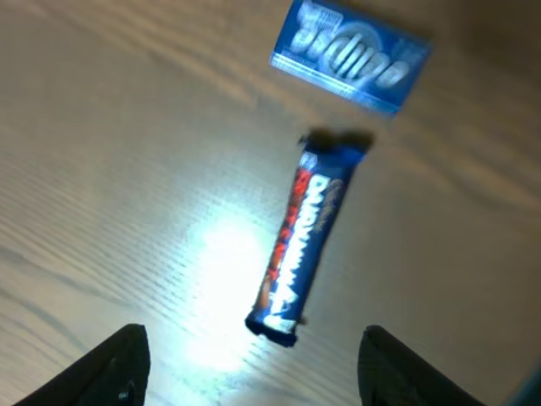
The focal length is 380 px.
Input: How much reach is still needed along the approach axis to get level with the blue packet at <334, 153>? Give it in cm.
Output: The remaining forward travel before the fingers are even with the blue packet at <334, 153> is 14.5 cm.
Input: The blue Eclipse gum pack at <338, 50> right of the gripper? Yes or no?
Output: Yes.
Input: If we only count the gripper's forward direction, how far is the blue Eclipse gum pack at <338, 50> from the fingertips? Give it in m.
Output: In the pointing direction, the distance still to close between the jaws and the blue Eclipse gum pack at <338, 50> is 0.147 m.
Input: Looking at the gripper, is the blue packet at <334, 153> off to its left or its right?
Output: The side of the gripper that the blue packet at <334, 153> is on is the right.
